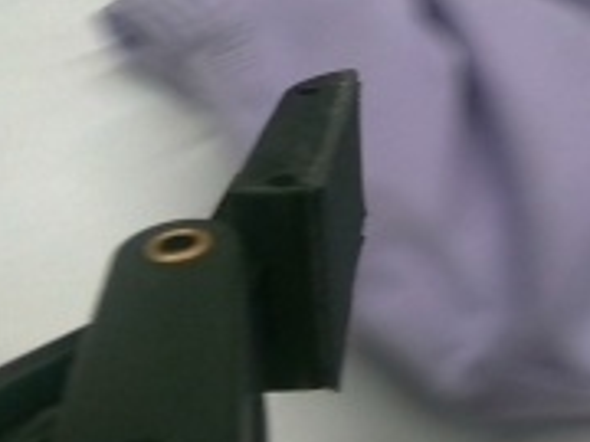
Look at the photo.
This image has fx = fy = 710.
estimated depth of the spot at (1, 224) (centimetres) = 19.6
the spot at (254, 289) distance from lens (centimetres) = 8.2
the spot at (555, 394) depth from viewpoint (centimetres) = 14.0
the spot at (70, 312) camera distance (centimetres) = 17.6
the spot at (352, 365) vs the spot at (11, 440) nearer = spot at (11, 440)
